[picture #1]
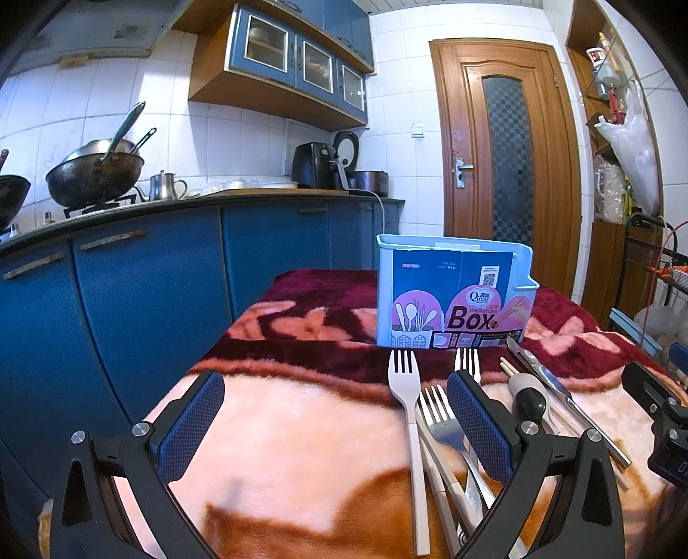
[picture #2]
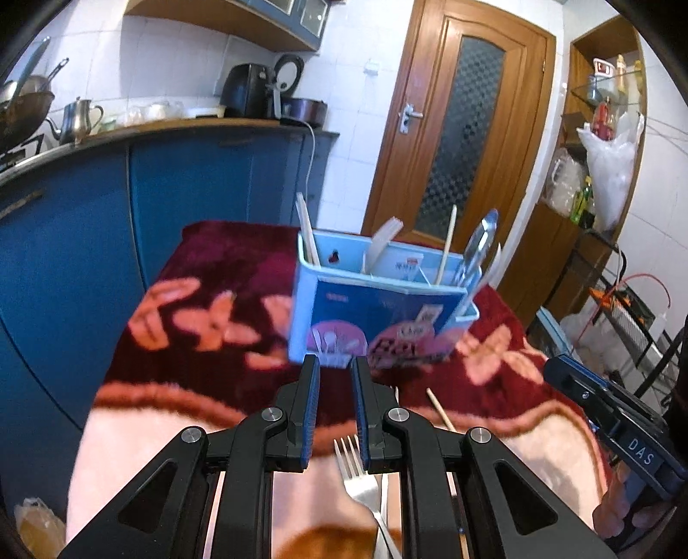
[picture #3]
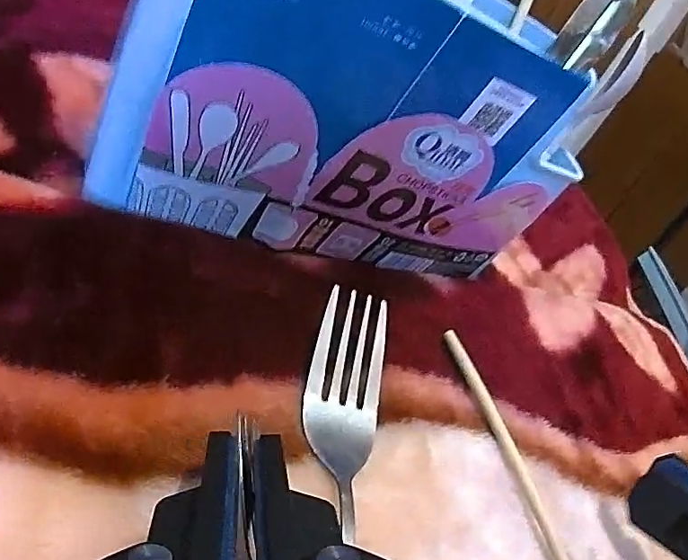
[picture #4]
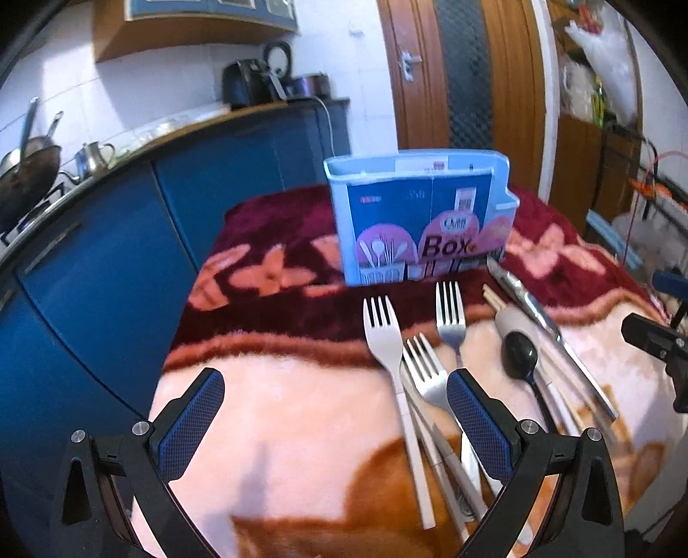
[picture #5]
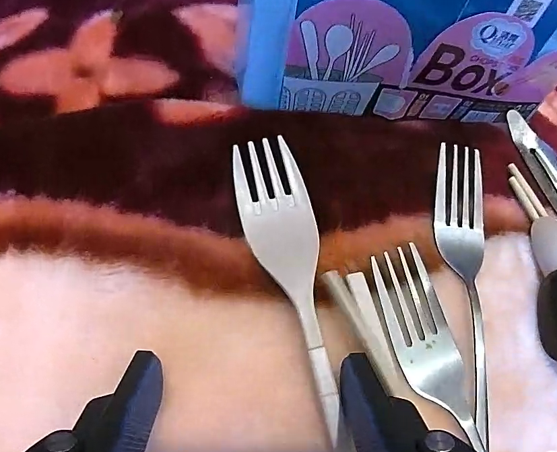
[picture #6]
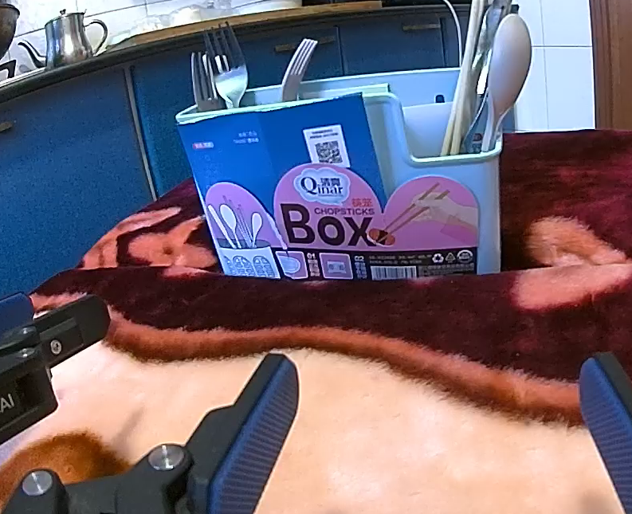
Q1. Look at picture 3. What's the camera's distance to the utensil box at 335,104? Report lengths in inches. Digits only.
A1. 6.1

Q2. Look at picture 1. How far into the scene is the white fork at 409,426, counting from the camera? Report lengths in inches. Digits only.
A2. 6.0

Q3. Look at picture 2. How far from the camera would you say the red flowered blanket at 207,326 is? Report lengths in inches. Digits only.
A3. 10.6

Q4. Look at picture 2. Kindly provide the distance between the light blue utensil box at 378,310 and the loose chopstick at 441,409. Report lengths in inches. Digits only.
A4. 4.7

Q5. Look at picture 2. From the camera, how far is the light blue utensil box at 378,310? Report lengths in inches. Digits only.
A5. 8.0

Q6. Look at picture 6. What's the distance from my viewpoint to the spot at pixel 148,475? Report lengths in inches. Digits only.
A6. 3.0

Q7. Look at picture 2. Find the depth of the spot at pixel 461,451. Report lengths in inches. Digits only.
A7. 2.5

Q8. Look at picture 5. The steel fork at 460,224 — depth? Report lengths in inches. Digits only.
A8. 6.2

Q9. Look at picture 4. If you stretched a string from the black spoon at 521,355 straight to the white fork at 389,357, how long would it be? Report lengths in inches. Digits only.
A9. 3.7

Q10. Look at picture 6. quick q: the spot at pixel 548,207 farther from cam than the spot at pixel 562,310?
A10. Yep

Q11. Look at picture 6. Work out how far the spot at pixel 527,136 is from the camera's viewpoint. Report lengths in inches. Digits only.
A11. 19.7

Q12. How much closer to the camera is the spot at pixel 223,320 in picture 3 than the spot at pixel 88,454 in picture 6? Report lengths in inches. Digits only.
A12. 1.2

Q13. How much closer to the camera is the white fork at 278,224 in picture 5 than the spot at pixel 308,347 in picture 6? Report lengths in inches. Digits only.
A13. 3.4

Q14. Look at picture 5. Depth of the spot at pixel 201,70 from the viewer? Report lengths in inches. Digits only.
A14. 8.4

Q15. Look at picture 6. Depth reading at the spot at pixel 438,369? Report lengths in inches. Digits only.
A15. 7.7

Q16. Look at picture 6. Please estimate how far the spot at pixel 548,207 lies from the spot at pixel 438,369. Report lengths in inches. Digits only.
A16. 7.4

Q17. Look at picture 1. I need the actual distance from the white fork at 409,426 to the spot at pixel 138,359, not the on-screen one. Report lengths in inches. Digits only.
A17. 23.4

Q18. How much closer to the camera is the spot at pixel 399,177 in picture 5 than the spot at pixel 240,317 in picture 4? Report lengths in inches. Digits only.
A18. 2.8

